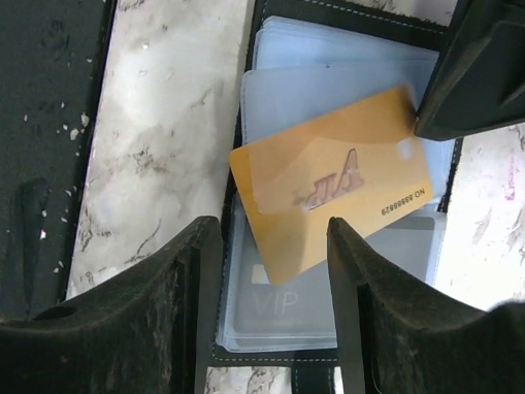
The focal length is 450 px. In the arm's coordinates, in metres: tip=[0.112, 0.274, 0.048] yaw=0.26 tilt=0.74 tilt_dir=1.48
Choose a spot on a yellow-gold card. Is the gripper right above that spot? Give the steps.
Yellow-gold card: pixel (341, 166)
Going straight down, the gripper lands at: (260, 211)
Gap right in the picture ~ 0.035 m
Gap up in the picture ~ 0.014 m
Picture right, in the arm's axes = (cos(yaw), sin(yaw)) = (cos(0.26), sin(0.26)) = (0.966, 0.257)
Picture up, in the arm's axes = (-sin(yaw), cos(yaw)) = (-0.257, 0.966)
Move = gap right * picture right + gap up * picture up = 0.035 * (0.966, 0.257) + 0.014 * (-0.257, 0.966) = (0.030, 0.023) m
Goal = tip + move = (0.112, 0.274) + (0.030, 0.023) = (0.142, 0.297) m
Length of the move = sqrt(0.030**2 + 0.023**2) = 0.038 m
Lined up (within 0.02 m)? 0.038 >= 0.02, so no
